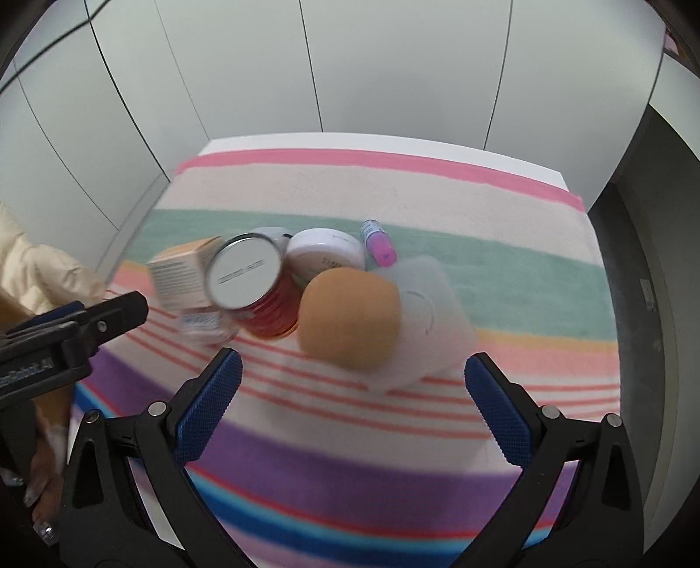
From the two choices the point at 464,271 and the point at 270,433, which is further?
the point at 464,271

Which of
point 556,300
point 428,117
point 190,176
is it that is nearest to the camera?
point 556,300

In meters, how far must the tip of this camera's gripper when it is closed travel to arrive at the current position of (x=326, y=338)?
0.026

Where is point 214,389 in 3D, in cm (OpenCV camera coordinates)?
(-5.0, 4.1, 8.3)

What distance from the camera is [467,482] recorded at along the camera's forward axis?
0.129m

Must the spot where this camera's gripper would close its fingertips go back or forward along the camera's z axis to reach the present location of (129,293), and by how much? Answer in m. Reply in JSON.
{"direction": "back", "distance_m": 0.027}

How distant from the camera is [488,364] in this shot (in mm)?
93

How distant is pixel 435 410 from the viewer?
15.8cm

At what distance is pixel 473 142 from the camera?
602 mm

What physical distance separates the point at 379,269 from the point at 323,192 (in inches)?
4.81

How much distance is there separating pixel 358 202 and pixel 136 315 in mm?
210

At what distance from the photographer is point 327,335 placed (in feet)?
0.492

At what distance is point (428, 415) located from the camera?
15.7cm

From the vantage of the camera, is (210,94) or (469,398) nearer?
(469,398)

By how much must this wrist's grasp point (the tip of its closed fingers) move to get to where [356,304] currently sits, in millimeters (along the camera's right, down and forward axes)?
(2, -21, 25)

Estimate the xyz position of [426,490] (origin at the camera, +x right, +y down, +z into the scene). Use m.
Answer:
(0.049, 0.141, 0.130)

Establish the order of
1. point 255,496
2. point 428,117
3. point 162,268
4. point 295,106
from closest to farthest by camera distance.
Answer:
point 255,496, point 162,268, point 428,117, point 295,106

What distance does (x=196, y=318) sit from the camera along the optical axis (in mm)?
185

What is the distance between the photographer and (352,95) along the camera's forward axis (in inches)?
22.96

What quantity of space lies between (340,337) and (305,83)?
700 mm

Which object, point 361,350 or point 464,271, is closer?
point 361,350

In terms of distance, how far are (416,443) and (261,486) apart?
0.112 metres

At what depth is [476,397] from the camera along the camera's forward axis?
3.70 inches

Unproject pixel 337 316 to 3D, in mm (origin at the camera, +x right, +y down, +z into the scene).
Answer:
(-8, 23, 152)

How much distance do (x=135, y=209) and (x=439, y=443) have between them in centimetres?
136.9

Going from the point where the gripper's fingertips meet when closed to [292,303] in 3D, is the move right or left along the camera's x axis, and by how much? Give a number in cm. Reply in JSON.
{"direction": "left", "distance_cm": 4.1}

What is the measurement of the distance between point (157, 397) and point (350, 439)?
16.7cm
